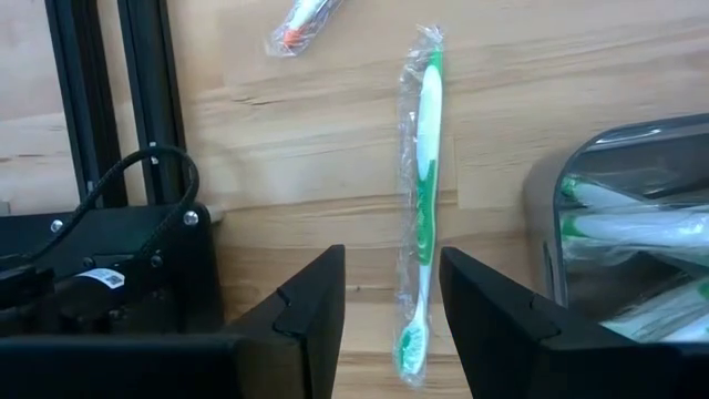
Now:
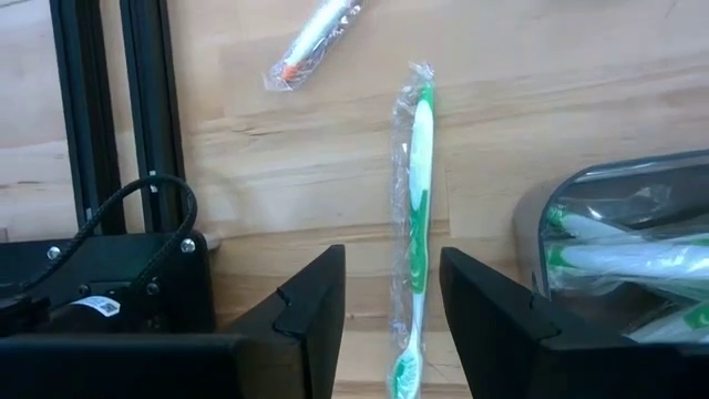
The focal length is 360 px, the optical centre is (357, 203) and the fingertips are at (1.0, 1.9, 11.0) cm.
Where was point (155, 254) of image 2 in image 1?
[157, 227]
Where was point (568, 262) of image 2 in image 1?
[581, 231]
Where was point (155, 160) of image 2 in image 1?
[155, 130]
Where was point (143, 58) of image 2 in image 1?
[139, 24]
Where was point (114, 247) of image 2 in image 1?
[116, 220]
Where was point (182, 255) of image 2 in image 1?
[185, 228]
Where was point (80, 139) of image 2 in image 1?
[77, 111]
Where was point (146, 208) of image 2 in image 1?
[148, 180]
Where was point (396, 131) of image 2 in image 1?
[402, 99]
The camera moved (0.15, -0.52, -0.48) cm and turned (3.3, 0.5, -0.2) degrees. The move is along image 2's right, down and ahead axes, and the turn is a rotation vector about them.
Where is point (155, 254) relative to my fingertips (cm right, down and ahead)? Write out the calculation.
Match in image 1: (157, 227)
Lens distortion: small
With the camera's turn undone = (157, 227) rotated by (-3.3, -0.5, 0.2) degrees = (152, 247)
Disparity in y = 247 - 254 = -7 px, too small to triangulate
Estimated depth ≈ 21.8 cm
Right of the camera = (x - centre x) * depth / focal length = (155 - 357) * 21.8 / 360 = -12.2 cm
Down from the camera = (y - centre y) * depth / focal length = (254 - 203) * 21.8 / 360 = 3.1 cm
From the fingertips = (right, down, depth) - fingertips = (-12.2, 3.1, 21.8) - (1.0, 1.9, 11.0) = (-13.2, 1.2, 10.8) cm
Between the fingers? no
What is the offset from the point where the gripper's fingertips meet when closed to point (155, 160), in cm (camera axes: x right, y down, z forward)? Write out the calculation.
Match in image 1: (155, 130)
Lens distortion: small, but there's too little parallax to triangulate reliably
Estimated depth ≈ 23.2 cm
Right of the camera = (x - centre x) * depth / focal length = (155 - 357) * 23.2 / 360 = -13.0 cm
Down from the camera = (y - centre y) * depth / focal length = (160 - 203) * 23.2 / 360 = -2.8 cm
From the fingertips = (right, down, depth) - fingertips = (-13.0, -2.8, 23.2) - (1.0, 1.9, 11.0) = (-14.0, -4.7, 12.2) cm
Between the fingers? no
